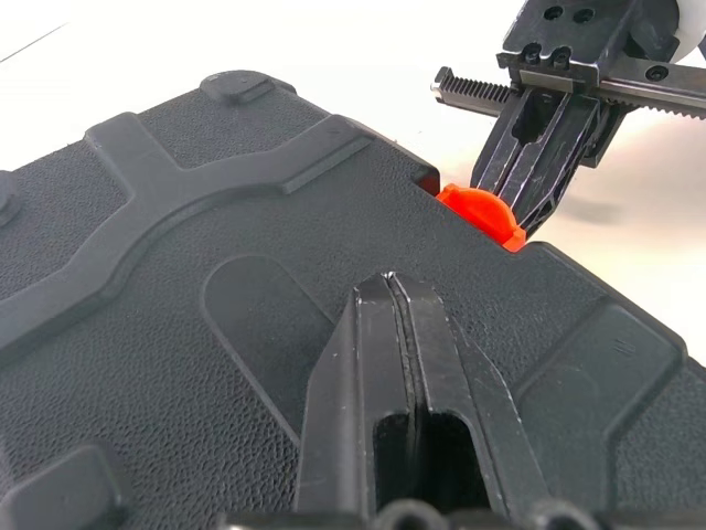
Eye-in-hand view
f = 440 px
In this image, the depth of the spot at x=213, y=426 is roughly 8.5 cm.
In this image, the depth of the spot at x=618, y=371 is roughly 9.1 cm.
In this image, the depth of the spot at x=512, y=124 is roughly 15.3 cm.
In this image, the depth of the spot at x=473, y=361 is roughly 6.8 cm.
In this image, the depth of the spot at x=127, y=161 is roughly 12.9 cm.
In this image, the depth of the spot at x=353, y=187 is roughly 12.5 cm.
